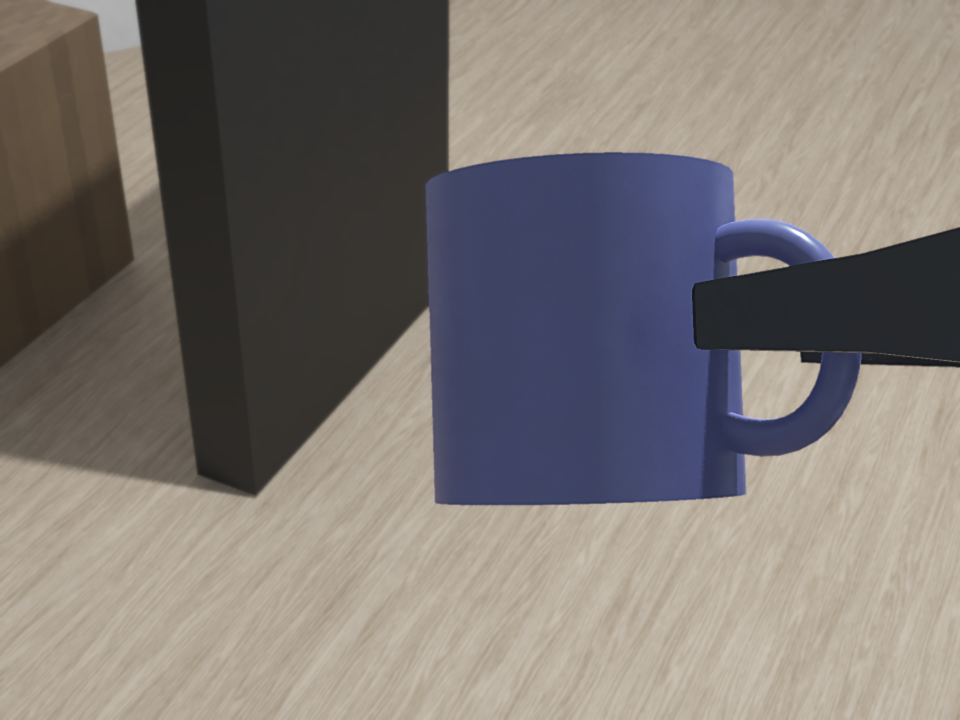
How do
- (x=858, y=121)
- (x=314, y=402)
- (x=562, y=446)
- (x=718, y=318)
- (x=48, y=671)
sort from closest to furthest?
1. (x=718, y=318)
2. (x=562, y=446)
3. (x=48, y=671)
4. (x=314, y=402)
5. (x=858, y=121)

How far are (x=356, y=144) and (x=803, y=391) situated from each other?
62.2 cm

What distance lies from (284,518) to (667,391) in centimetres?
126.7

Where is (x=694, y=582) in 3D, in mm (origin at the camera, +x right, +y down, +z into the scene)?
(223, 231, 1545)

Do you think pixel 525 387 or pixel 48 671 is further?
pixel 48 671

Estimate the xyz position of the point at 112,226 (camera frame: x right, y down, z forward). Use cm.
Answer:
(-47.9, -17.4, 194.0)

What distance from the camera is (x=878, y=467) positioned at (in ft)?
5.562

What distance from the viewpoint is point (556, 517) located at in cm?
162.1

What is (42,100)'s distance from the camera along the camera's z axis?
1745 mm

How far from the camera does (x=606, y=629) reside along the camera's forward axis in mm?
1491

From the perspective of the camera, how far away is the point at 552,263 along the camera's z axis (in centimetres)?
38.3

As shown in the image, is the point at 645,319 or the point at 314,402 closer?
the point at 645,319

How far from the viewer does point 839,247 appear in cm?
206.5

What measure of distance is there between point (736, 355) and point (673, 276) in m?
0.035

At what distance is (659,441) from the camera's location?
382 mm

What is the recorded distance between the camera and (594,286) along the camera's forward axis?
15.01 inches

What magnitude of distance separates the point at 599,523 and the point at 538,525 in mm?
66

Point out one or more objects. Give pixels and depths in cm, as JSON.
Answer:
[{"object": "mug", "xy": [598, 333], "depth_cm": 38.1}]
